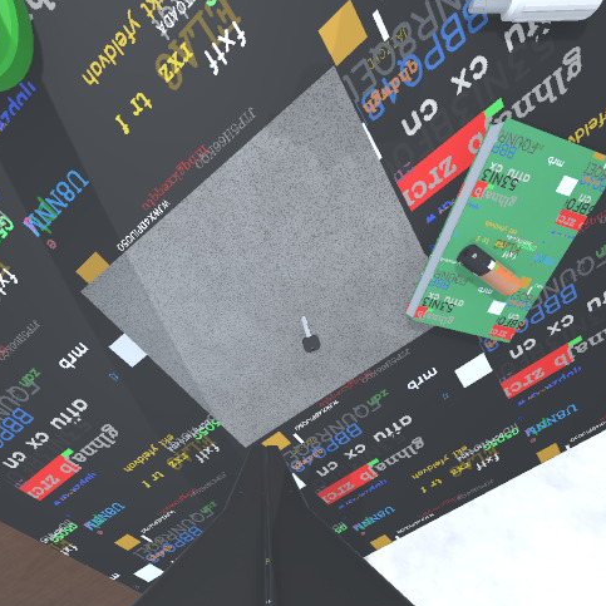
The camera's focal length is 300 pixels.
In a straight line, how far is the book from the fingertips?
approx 14.3 inches
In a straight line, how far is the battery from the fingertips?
approx 12.7 inches
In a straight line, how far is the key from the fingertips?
approx 10.4 inches
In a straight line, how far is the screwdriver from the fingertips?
approx 16.0 inches
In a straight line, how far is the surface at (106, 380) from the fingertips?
approx 12.9 inches
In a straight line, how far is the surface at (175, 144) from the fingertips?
approx 11.6 inches
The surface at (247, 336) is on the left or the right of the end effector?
Left!
